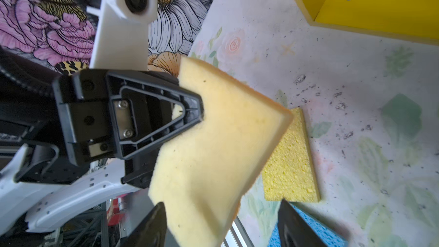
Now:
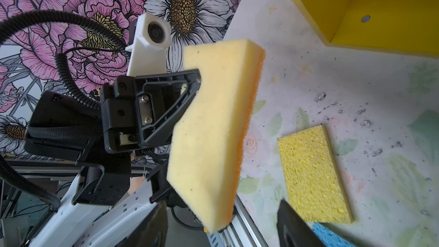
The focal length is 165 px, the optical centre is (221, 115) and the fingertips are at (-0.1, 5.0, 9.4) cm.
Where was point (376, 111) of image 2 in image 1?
[351, 95]
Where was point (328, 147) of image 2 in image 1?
[303, 130]
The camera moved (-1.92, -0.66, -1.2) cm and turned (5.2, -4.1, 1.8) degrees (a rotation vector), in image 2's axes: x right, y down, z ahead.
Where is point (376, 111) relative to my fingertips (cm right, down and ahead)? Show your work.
Match in image 1: (351, 95)
Lens distortion: small
Corrected for the turn = (351, 95) rotated by (-5.2, 4.1, -1.8) degrees = (370, 105)
Disparity in x = 370 - 376 = -6 px, too small to triangulate
Depth ≈ 21.3 cm
Right of the camera = (x - centre x) × depth / focal length = (376 - 221) × 21.3 / 165 = 20.0 cm
Down from the camera = (y - centre y) × depth / focal length = (111 - 115) × 21.3 / 165 = -0.5 cm
Offset = (right, down, depth) - fingertips = (20.0, -0.5, 21.3) - (-0.1, 5.0, 9.4) = (20.1, -5.5, 11.9) cm
Between the fingers? no
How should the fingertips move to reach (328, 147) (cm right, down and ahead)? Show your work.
Match in image 1: (303, 130)
Lens distortion: small
Corrected for the turn = (303, 130) rotated by (-5.2, 4.1, -1.8) degrees = (320, 143)
Disparity in x = 320 - 328 = -8 px, too small to triangulate
Depth ≈ 23.5 cm
Right of the camera ≈ 15.3 cm
Down from the camera ≈ 4.2 cm
Offset = (right, down, depth) - fingertips = (15.3, 4.2, 23.5) - (-0.1, 5.0, 9.4) = (15.4, -0.8, 14.1) cm
Between the fingers? no
